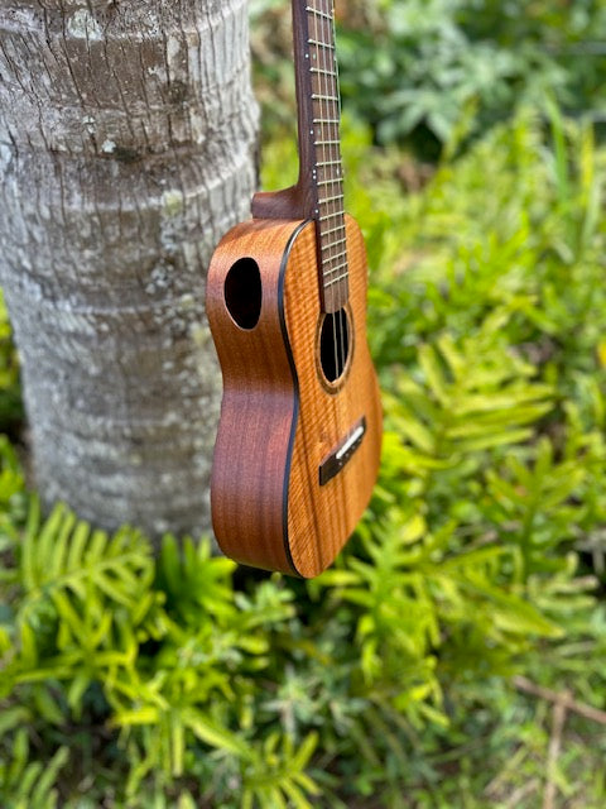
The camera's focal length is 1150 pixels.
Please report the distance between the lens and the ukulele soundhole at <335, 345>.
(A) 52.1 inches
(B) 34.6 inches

B

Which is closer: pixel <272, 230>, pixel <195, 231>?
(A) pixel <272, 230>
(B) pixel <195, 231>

A

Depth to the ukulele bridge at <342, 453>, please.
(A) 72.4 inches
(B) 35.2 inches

B

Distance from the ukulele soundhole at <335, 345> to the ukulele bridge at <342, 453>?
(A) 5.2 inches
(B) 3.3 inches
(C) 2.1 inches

B

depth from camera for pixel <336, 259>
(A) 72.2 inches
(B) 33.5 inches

B

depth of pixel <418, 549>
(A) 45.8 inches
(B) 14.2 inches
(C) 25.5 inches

A

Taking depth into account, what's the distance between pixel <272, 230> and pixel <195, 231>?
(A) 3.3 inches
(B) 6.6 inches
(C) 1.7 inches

B

